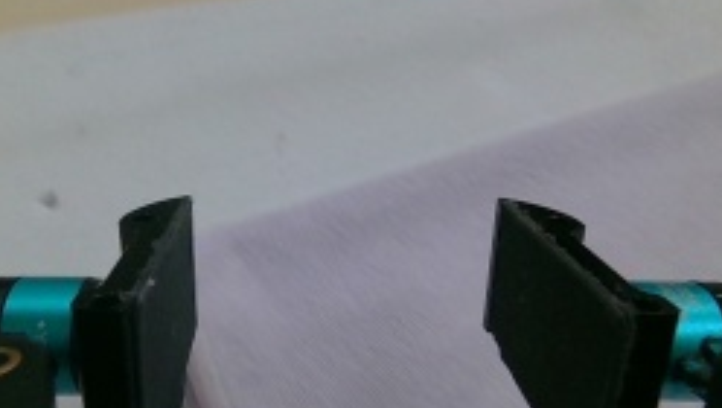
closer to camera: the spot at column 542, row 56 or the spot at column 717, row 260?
The spot at column 717, row 260.

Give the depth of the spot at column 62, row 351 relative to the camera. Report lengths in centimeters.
Roughly 7.1cm.

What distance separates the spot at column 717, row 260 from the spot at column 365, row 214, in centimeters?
Roughly 12.9cm.

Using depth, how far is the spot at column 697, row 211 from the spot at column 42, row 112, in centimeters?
Roughly 24.6cm.

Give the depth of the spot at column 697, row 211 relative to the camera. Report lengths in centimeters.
Roughly 25.8cm.

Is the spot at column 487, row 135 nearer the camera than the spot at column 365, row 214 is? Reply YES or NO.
NO.

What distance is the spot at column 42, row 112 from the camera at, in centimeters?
Roughly 20.9cm.

